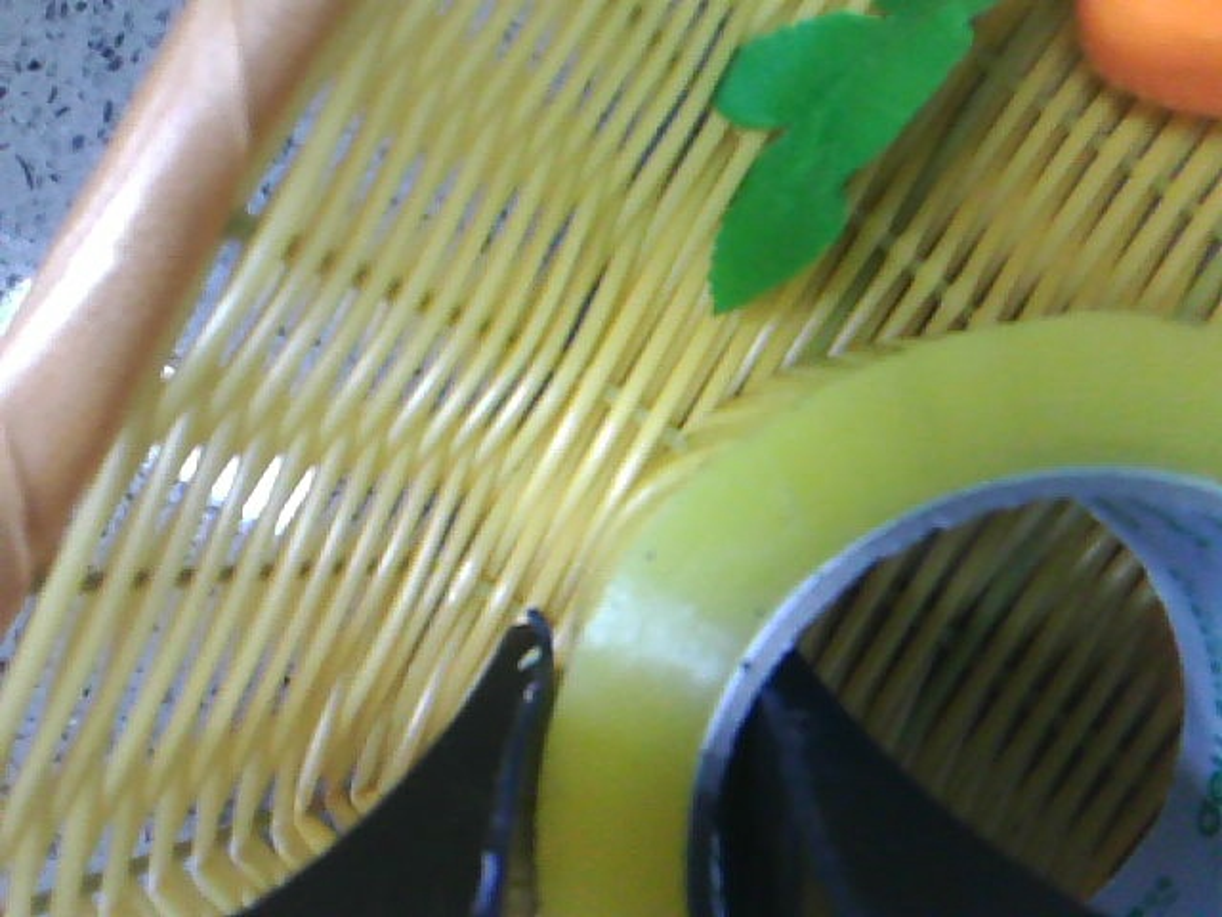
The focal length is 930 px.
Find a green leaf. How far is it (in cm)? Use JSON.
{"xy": [823, 127], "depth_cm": 14.1}
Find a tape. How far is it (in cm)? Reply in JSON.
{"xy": [839, 497], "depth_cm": 8.6}
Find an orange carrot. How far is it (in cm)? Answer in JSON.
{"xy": [1156, 50], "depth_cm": 12.2}
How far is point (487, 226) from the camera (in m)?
0.127
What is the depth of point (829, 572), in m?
0.086
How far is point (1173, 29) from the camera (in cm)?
11.8
